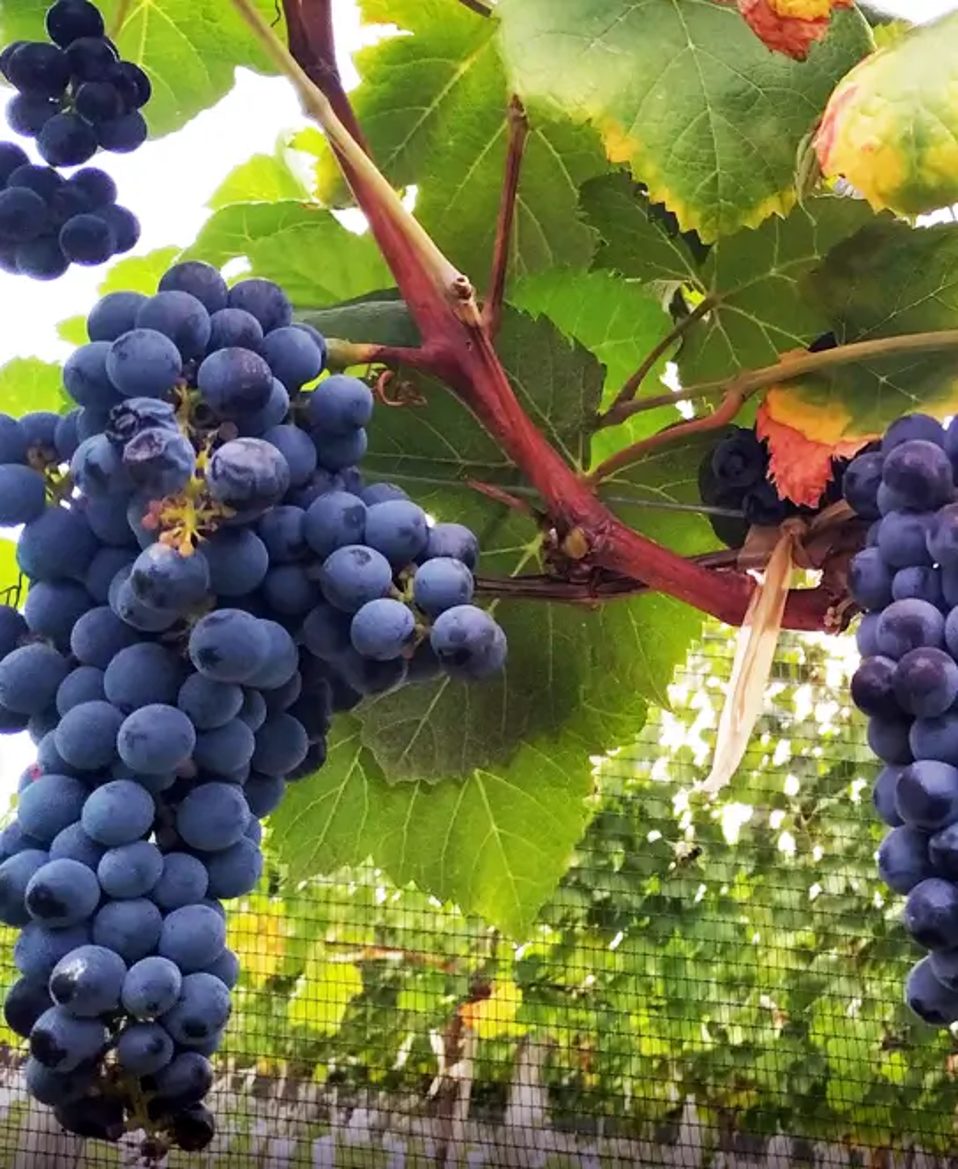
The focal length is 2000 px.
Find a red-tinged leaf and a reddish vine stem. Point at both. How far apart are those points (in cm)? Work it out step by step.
Red-tinged leaf: at (805, 441), depth: about 47.7 cm
Reddish vine stem: at (507, 214), depth: about 49.7 cm
Difference in the image plane: about 9.1 cm
Depth difference = 49.7 - 47.7 = 2.0 cm
Total distance = sqrt(difference in the image plane^2 + depth difference^2) = sqrt(9.1^2 + 2.0^2) = 9.3 cm
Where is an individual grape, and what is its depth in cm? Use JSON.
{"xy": [228, 646], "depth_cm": 39.0}
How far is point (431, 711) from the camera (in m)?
0.55
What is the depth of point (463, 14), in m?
0.56
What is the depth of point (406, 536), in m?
0.41
